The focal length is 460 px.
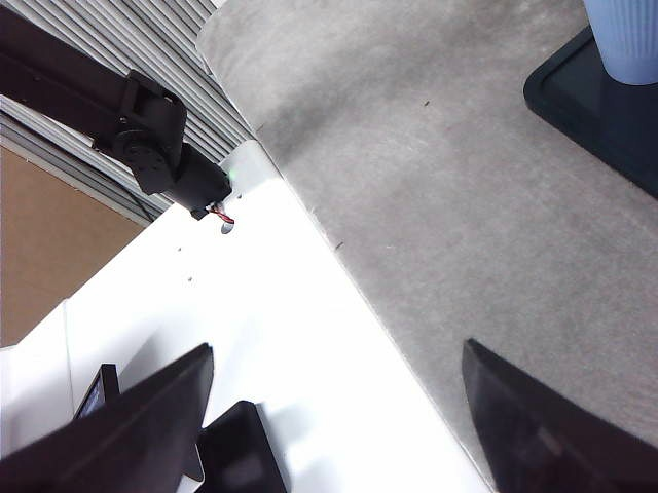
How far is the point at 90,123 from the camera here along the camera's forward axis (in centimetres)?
38.5

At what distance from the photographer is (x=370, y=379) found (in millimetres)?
340

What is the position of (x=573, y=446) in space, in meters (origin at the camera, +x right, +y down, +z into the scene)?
(0.038, 0.032, 0.074)

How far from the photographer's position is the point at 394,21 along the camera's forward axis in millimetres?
503

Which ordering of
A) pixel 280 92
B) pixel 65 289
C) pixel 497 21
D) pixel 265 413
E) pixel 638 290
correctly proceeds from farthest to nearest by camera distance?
1. pixel 65 289
2. pixel 280 92
3. pixel 497 21
4. pixel 265 413
5. pixel 638 290

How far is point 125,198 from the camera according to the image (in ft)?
4.09

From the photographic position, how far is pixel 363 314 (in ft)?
1.20

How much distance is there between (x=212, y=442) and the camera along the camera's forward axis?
1.247 ft

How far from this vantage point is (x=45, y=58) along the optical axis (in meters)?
0.34

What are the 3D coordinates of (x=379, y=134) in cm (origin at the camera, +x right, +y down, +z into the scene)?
(4.1, -10.6, 44.2)

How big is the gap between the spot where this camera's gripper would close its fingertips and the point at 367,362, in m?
0.23

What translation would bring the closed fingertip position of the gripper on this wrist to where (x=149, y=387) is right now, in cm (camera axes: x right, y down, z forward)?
(-3.9, 0.0, -2.8)

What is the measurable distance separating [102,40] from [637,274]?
1.19m

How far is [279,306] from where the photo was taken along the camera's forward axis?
0.41 meters

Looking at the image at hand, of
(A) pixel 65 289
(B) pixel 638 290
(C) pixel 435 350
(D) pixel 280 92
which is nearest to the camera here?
(B) pixel 638 290

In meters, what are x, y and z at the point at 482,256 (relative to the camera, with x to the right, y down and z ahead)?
(0.105, 0.008, 0.336)

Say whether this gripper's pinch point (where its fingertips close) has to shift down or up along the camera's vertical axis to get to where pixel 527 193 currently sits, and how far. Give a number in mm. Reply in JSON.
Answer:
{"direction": "up", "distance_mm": 67}

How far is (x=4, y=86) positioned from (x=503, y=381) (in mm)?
397

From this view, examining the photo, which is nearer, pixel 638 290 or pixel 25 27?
pixel 638 290

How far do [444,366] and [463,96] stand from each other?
0.24 m

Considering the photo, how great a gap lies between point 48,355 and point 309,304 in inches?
15.18

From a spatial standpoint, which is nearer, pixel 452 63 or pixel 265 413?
pixel 265 413

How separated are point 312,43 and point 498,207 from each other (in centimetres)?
34.4

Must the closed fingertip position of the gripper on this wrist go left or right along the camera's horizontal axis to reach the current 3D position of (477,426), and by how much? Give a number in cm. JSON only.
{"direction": "right", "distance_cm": 3.3}

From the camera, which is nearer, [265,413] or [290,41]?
[265,413]

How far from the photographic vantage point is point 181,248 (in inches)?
20.72

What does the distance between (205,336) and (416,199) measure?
0.784 ft
